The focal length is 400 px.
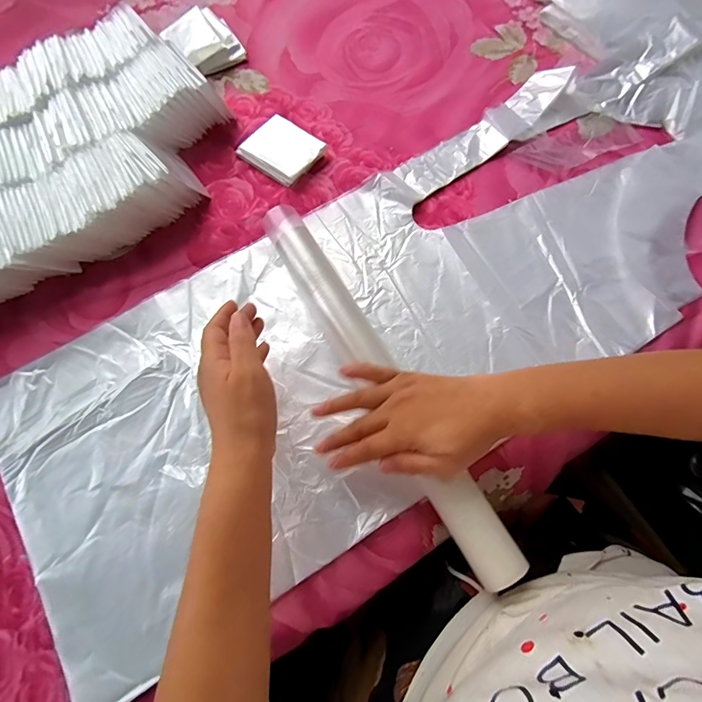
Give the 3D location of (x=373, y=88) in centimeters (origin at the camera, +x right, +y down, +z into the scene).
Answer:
(2.8, -32.9, 50.5)

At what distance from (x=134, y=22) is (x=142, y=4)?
137 millimetres

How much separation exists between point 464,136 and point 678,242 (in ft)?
0.846

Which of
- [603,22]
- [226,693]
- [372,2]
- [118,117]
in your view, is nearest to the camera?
[226,693]

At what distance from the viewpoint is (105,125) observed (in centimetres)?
43.0

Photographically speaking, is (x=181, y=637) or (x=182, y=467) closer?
(x=181, y=637)

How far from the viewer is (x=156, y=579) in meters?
0.339

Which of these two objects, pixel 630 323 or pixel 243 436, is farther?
pixel 630 323

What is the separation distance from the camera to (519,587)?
0.325 meters

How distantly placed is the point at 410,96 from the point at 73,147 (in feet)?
1.261

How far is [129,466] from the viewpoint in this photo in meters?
0.370

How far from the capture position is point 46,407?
38.5cm

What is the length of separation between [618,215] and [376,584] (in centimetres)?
44.3

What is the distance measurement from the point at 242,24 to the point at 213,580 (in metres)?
0.650

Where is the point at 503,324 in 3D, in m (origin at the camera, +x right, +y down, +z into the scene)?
(0.151, -0.026, 0.400)

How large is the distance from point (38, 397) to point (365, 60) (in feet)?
1.789

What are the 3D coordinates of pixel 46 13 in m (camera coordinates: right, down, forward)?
(-0.416, -0.461, 0.552)

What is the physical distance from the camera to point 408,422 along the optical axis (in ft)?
0.988

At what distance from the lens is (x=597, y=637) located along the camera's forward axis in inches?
8.64

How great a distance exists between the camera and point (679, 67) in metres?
0.469

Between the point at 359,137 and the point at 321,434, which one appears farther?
the point at 359,137

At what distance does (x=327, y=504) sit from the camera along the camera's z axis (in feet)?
1.150

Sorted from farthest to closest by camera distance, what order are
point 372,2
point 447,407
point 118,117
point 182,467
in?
point 372,2, point 118,117, point 182,467, point 447,407
